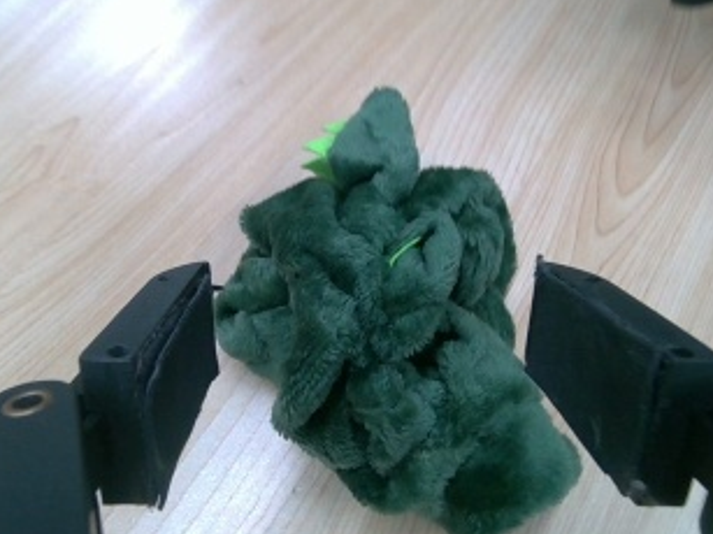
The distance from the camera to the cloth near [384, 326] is 15 cm.
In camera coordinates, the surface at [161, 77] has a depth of 29 cm.
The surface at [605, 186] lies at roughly 27 cm from the camera.
